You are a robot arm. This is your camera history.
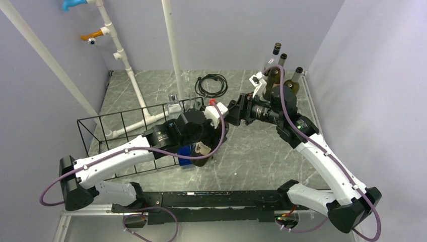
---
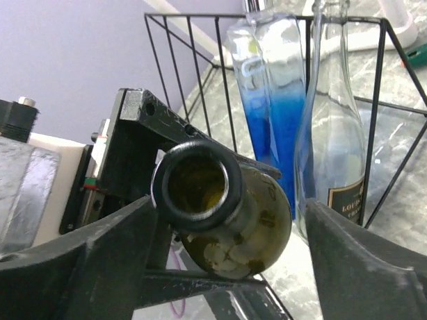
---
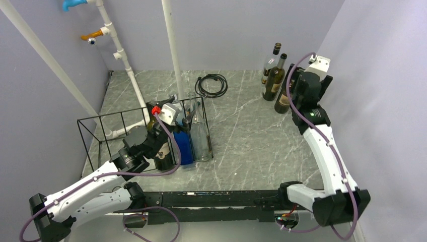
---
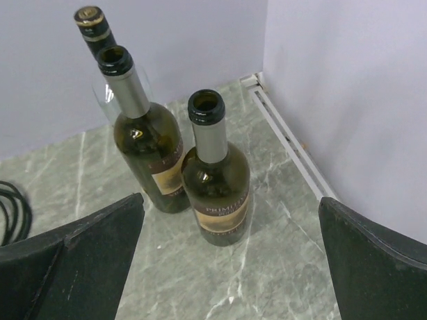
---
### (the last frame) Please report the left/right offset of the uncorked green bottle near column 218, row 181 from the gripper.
left 1.7 cm

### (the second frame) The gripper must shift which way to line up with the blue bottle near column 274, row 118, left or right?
right

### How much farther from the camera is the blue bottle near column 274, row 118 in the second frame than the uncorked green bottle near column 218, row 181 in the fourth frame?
7.2 cm

